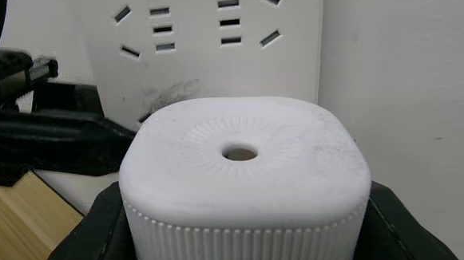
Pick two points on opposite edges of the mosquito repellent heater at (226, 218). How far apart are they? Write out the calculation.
True span ~ 5.0 cm
Endpoints: (127, 218), (362, 218)
Span in pixels = 362 - 127 = 235 px
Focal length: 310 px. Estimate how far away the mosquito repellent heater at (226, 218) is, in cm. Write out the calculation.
Depth = focal length * true span / span in pixels = 310 * 5.0 / 235 = 6.6 cm
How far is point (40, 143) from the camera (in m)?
0.117
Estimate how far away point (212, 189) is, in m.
0.062
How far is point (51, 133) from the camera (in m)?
0.116
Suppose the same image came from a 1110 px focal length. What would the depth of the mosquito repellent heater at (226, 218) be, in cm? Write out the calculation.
Depth = focal length * true span / span in pixels = 1110 * 5.0 / 235 = 23.6 cm
